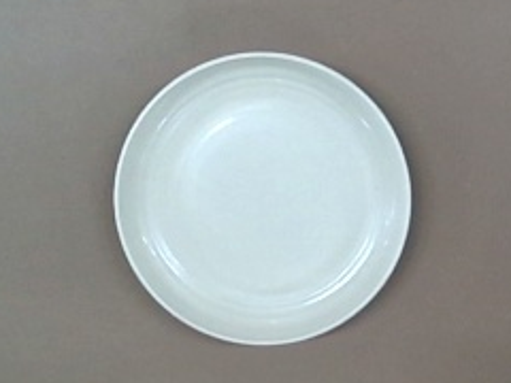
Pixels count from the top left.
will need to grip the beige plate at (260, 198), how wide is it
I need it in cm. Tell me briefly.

Roughly 20 centimetres.

